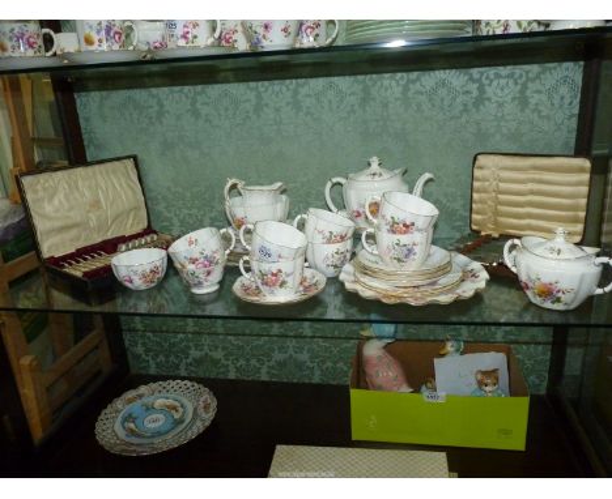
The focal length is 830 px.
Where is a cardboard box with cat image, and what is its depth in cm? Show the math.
Pixel: (437, 409)
Edges: (351, 396), (527, 413)
Size in pixels = √((527 − 351)² + (413 − 396)²) = 177 px
True size ≈ 31.3 cm
Distance from the camera = focal length × true size / size in pixels = 830 × 31.3 / 177 = 146.8 cm
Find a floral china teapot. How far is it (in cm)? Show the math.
Pixel: (370, 188)
Edges: (327, 203), (430, 174)
Size in pixels = √((430 − 327)² + (203 − 174)²) = 107 px
True size ≈ 17.7 cm
Distance from the camera = focal length × true size / size in pixels = 830 × 17.7 / 107 = 137.3 cm
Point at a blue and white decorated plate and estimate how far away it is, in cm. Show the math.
Pixel: (156, 417)
Edges: (96, 435), (216, 400)
Size in pixels = √((216 − 96)² + (435 − 400)²) = 125 px
True size ≈ 24.5 cm
Distance from the camera = focal length × true size / size in pixels = 830 × 24.5 / 125 = 162.7 cm
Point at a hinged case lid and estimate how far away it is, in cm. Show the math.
Pixel: (84, 204)
Edges: (29, 214), (143, 192)
Size in pixels = √((143 − 29)² + (214 − 192)²) = 116 px
True size ≈ 20.8 cm
Distance from the camera = focal length × true size / size in pixels = 830 × 20.8 / 116 = 148.8 cm
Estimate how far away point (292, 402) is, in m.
1.671
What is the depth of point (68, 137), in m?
1.577
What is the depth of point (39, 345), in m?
1.559
